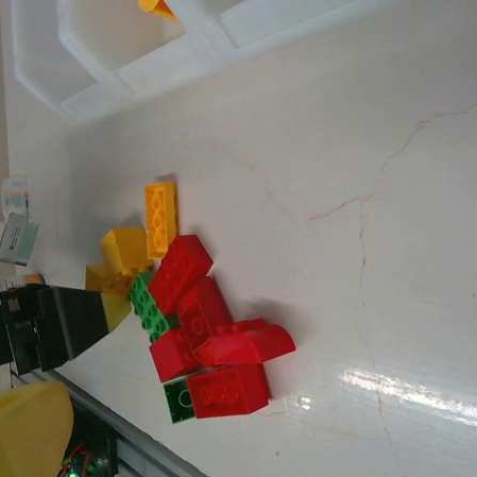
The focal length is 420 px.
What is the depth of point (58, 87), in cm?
39.9
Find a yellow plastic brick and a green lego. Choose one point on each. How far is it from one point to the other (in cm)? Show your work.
Yellow plastic brick: at (160, 196), depth ≈ 34.8 cm
Green lego: at (177, 393), depth ≈ 33.0 cm
Gap in the image plane ≈ 16.0 cm
Depth gap = 34.8 - 33.0 = 1.8 cm
Distance = sqrt(gap in the image plane^2 + depth gap^2) = sqrt(16.0^2 + 1.8^2) = 16.1 cm
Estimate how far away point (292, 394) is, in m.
0.275
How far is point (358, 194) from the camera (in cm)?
23.0
